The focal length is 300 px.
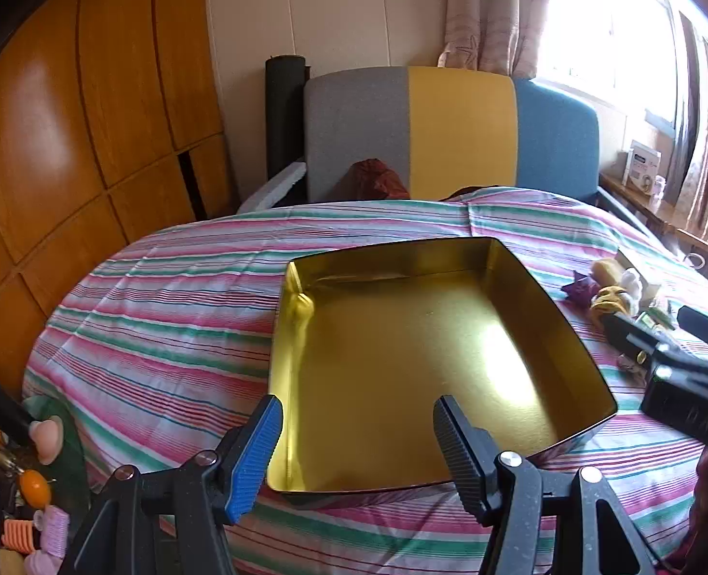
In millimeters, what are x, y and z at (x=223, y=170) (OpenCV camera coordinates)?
(-619, -573, 1250)

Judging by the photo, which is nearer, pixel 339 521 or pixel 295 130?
pixel 339 521

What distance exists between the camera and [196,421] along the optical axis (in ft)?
0.79

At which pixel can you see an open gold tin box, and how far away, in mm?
(402, 350), 295 mm

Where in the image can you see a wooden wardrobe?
(74,153)

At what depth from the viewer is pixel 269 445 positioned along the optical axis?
9.3 cm

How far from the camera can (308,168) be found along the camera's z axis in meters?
1.04

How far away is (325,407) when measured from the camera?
9.88 inches

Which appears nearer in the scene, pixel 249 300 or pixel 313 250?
pixel 249 300

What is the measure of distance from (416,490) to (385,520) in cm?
4.8

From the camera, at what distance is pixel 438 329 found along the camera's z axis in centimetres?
31.3

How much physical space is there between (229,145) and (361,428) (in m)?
1.48

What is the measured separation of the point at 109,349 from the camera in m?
0.33

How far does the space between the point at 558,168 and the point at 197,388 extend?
3.899 ft

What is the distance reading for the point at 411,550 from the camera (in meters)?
0.14

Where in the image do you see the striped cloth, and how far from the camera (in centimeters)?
(171, 321), 37.1 centimeters

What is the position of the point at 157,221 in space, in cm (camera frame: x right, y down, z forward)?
(-71.2, -25.9, 89.4)

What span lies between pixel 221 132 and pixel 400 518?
154.6 centimetres

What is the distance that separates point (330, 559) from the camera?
0.469 ft

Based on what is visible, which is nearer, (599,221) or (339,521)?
(339,521)
